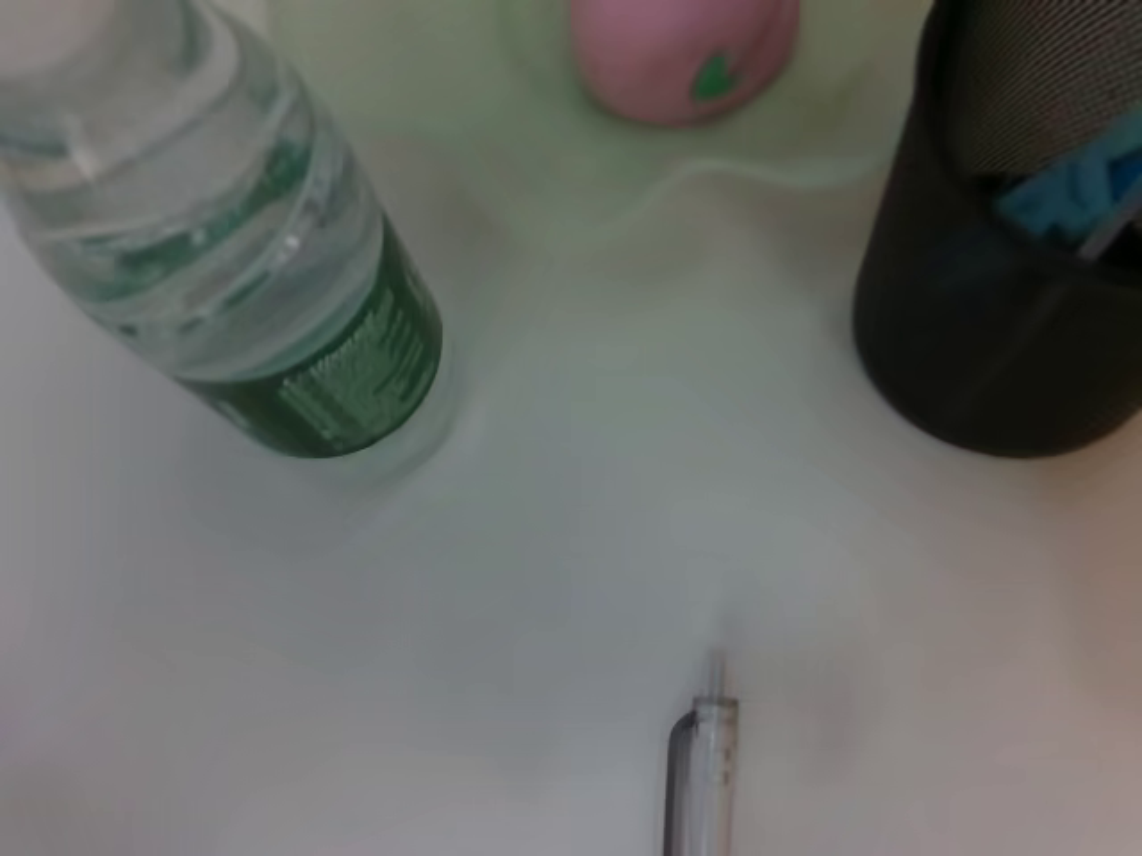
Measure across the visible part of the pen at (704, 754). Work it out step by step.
Real size ≈ 1.7 cm
Endpoints: (667, 752), (738, 757)
Apparent size = √((738 − 667)² + (757 − 752)²) = 71 px
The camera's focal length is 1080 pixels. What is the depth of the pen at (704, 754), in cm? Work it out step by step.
Depth = focal length × real size / apparent size = 1080 × 1.7 / 71 = 25.9 cm
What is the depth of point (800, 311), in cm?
29.8
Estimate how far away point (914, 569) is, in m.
0.271
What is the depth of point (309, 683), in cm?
27.7
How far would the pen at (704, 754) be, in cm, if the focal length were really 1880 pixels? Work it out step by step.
Depth = focal length × real size / apparent size = 1880 × 1.7 / 71 = 45.0 cm
